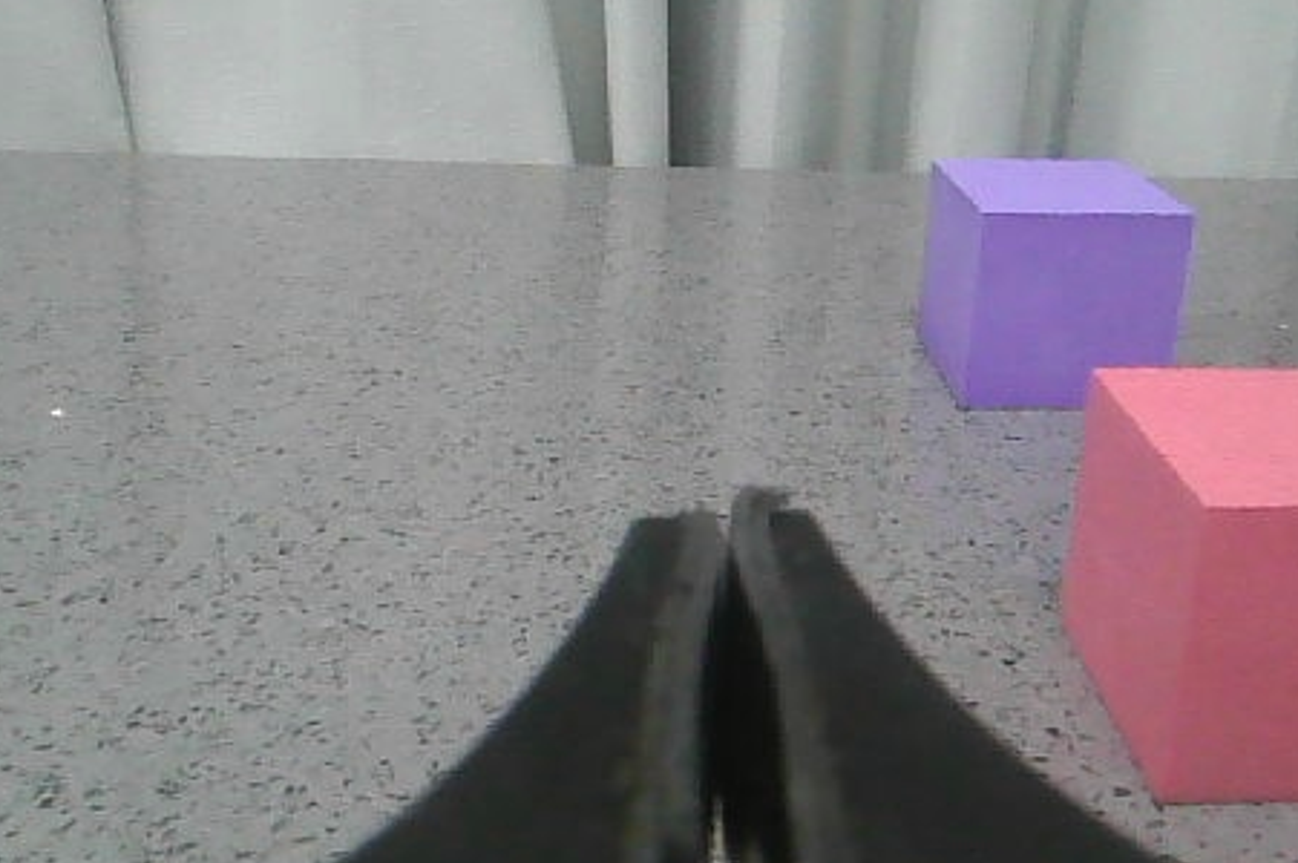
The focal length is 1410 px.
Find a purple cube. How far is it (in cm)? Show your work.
Position in the image: (1057, 257)
Endpoints: (925, 283), (1184, 283)
Apparent size = 1184 - 925 = 259 px
True size ~ 7.9 cm
Distance = focal length * true size / apparent size = 1410 * 7.9 / 259 = 43.0 cm
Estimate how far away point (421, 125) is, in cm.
65.1
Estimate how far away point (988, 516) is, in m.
0.348
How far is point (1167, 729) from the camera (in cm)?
24.8
